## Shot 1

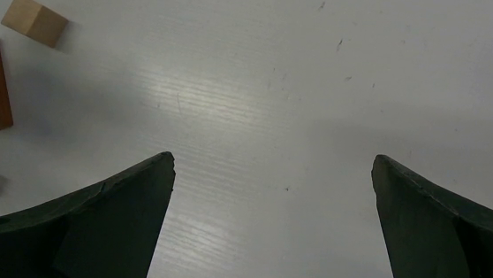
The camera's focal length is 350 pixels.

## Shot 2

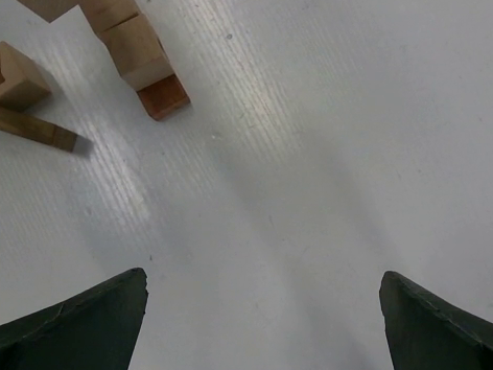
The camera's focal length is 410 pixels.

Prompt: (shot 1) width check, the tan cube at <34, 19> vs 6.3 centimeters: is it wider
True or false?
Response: False.

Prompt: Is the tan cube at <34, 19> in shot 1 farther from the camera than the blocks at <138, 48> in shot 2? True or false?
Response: True.

